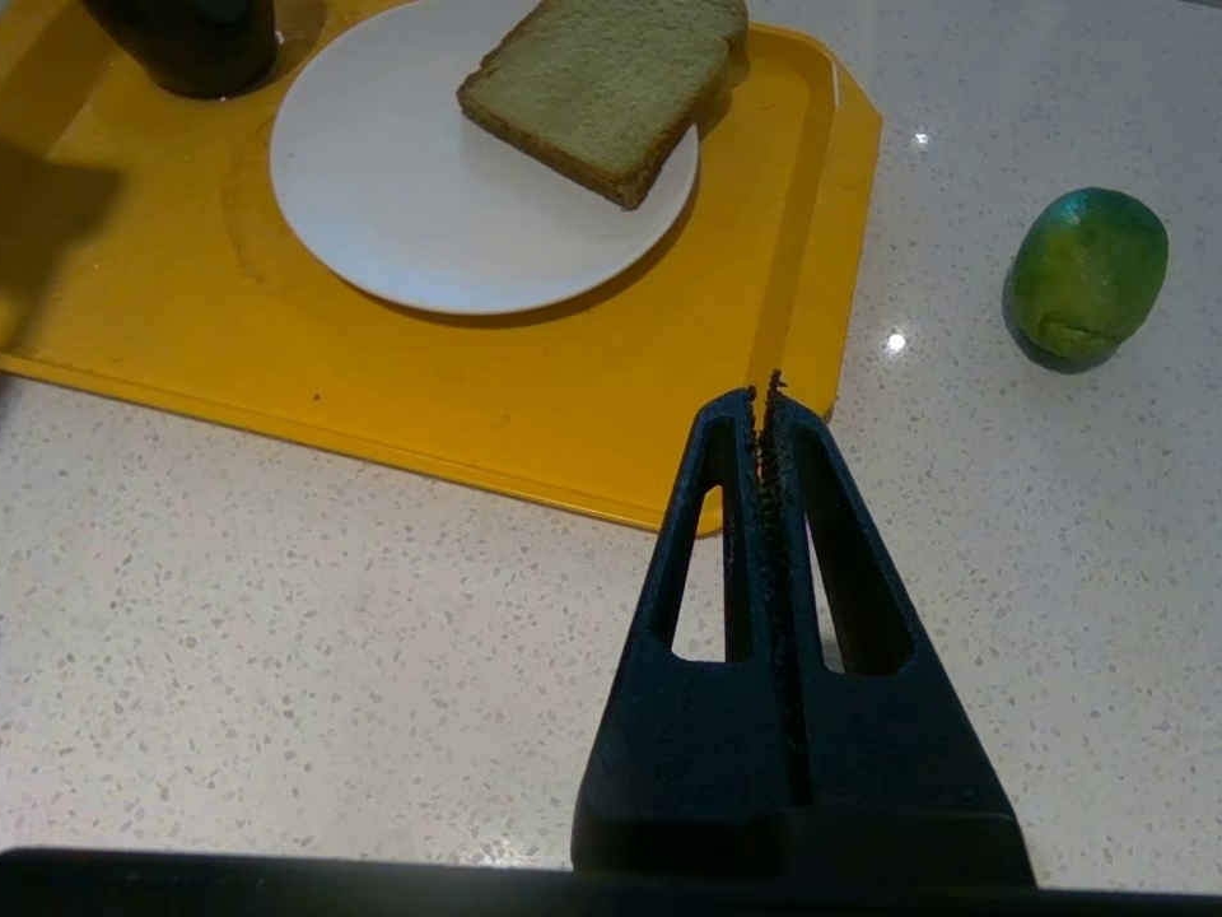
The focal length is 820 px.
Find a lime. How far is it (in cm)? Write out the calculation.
Pixel: (1087, 271)
Edges: (1019, 245), (1151, 312)
Apparent size = √((1151 − 1019)² + (312 − 245)²) = 148 px
True size ≈ 6.2 cm
Depth = focal length × true size ÷ apparent size = 820 × 6.2 ÷ 148 = 34.4 cm
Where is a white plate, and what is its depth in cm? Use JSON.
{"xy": [395, 217], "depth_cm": 37.3}
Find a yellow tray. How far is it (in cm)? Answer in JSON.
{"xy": [242, 345], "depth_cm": 36.7}
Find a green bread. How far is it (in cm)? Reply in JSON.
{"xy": [607, 85], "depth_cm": 40.1}
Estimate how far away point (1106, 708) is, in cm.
32.5
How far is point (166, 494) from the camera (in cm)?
33.6
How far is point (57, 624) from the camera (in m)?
0.314
